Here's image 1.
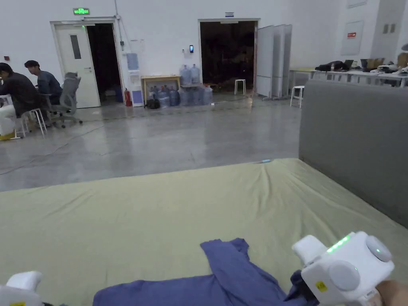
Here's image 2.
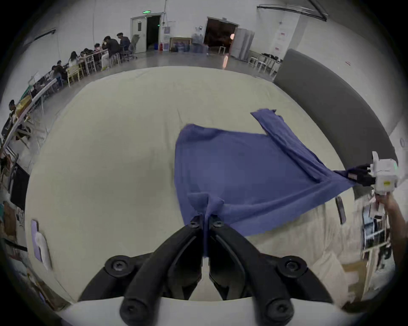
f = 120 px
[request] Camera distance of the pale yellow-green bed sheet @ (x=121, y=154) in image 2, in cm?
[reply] 30.1 cm, roughly.
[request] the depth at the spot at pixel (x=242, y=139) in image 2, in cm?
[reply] Approximately 34.1 cm.
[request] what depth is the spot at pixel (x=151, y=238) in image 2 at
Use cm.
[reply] 21.1 cm from the camera.
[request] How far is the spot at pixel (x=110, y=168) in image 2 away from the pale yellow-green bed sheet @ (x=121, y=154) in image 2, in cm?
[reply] My estimate is 5.2 cm.
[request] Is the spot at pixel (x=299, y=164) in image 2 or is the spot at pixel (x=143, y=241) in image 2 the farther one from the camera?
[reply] The spot at pixel (x=299, y=164) in image 2 is further.
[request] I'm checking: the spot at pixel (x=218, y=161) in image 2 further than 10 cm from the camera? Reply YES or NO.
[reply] YES
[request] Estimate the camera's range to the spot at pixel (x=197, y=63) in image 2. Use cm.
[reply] The depth is 267.9 cm.
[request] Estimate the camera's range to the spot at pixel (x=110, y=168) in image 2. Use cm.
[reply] I'd estimate 27.4 cm.
